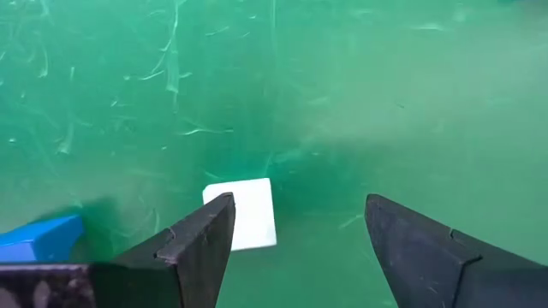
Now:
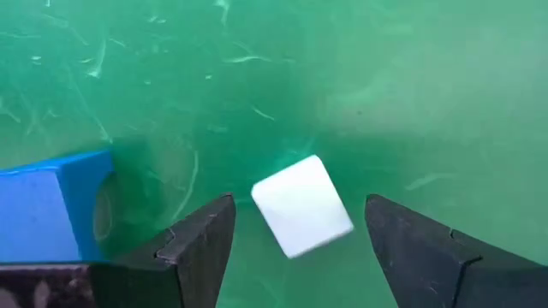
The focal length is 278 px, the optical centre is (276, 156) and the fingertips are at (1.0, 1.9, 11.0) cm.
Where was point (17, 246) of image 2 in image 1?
out of view
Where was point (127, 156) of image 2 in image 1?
[95, 219]
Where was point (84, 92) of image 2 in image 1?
[55, 166]
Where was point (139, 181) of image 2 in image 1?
[108, 240]
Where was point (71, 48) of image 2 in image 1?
[43, 130]
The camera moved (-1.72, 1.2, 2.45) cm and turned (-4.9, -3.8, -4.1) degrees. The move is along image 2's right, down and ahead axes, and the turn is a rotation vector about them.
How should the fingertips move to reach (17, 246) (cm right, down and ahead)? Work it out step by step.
Same point in image 1: out of view, so can't triangulate
Depth by eye ≈ 9.1 cm
Right of the camera = (x - centre x) * depth / focal length = (17 - 276) * 9.1 / 278 = -8.5 cm
Down from the camera = (y - centre y) * depth / focal length = (246 - 156) * 9.1 / 278 = 2.9 cm
Offset = (right, down, depth) - fingertips = (-8.5, 2.9, 9.1) - (1.0, 1.9, 11.0) = (-9.5, 1.0, -1.9) cm
Would the fingertips close on that exact spot? no
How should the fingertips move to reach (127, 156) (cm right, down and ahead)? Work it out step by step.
Same point in image 1: (95, 219)
Lens distortion: small
Without the rotation = (95, 219) rotated by (4.9, 3.8, 4.1) degrees = (119, 181)
Shift in y = 181 - 156 = 25 px
Pixels from centre = 181 - 156 = 25 px
Depth = (focal length * move down - pixels from centre * move ahead) / shift = (278 * 1.2 - 25 * 2.45) / 25 = (333.6 - 61.25) / 25 = 272.35 / 25 = 10.9 cm
Right of the camera = (x - centre x) * depth / focal length = (127 - 276) * 10.9 / 278 = -5.8 cm
Down from the camera = (y - centre y) * depth / focal length = (156 - 156) * 10.9 / 278 = 0.0 cm
Offset = (right, down, depth) - fingertips = (-5.8, 0.0, 10.9) - (1.0, 1.9, 11.0) = (-6.8, -1.9, -0.1) cm
Would the fingertips close on that exact spot? no
